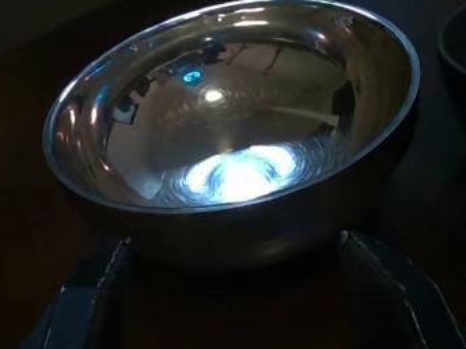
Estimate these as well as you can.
The range from the camera to the steel bowl seen at (x=235, y=131) is 29.6 cm.
The steel bowl seen at (x=235, y=131) measures 14.4 cm across.
